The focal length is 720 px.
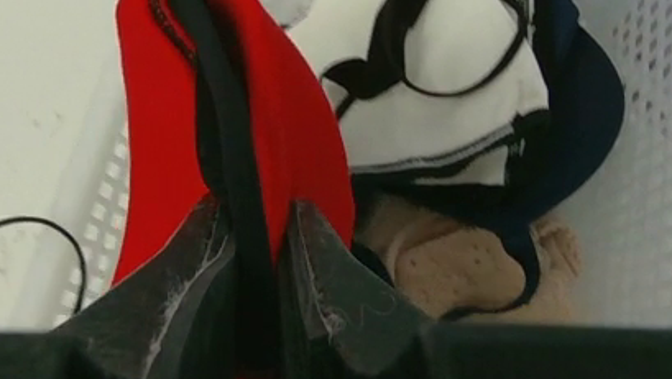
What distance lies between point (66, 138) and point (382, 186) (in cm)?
22.9

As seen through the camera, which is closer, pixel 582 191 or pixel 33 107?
pixel 582 191

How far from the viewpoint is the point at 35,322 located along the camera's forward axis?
0.299 m

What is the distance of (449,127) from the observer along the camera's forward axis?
323mm

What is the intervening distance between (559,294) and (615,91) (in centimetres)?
10.1

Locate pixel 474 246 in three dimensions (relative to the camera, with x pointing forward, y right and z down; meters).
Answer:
(0.314, 0.058, 0.024)

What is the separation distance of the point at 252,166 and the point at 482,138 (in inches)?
8.17

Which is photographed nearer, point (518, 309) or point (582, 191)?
point (518, 309)

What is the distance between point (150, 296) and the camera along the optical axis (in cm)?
8.9

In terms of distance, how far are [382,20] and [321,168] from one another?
7.70 inches

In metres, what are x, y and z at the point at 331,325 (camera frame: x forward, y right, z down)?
(0.082, -0.001, 0.015)

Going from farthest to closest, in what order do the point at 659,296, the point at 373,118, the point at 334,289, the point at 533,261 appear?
the point at 373,118, the point at 533,261, the point at 659,296, the point at 334,289

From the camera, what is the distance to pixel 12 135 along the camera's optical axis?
45.9 cm

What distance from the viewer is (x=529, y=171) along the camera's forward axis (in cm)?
32.3

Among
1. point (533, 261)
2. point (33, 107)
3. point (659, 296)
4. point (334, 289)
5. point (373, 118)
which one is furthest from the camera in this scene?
point (33, 107)

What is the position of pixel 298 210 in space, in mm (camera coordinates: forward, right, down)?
(130, -7, 4)

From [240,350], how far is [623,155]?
0.882 feet

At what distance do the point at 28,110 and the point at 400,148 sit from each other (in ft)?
0.901

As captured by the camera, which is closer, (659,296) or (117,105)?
(659,296)

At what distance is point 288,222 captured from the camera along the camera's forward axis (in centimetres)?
12.6

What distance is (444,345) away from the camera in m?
0.035

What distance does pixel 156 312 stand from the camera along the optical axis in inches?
3.32

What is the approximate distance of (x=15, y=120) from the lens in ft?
1.516
